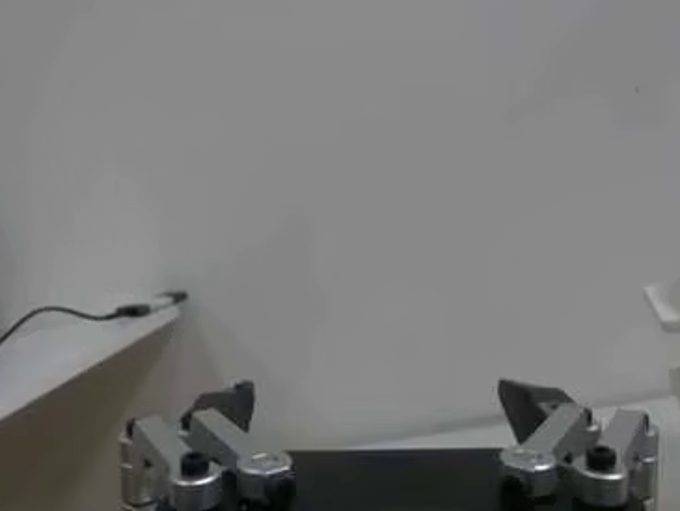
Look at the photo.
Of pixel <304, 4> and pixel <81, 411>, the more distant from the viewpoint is pixel <81, 411>.
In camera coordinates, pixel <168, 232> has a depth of 73.4 centimeters.
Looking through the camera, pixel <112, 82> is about 71.8 centimeters away.
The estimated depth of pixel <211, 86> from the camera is 69.7 centimeters.
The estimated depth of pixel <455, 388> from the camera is 69.9 centimeters.
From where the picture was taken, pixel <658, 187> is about 62.5 centimeters away.
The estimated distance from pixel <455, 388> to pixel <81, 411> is 48.0 centimeters.
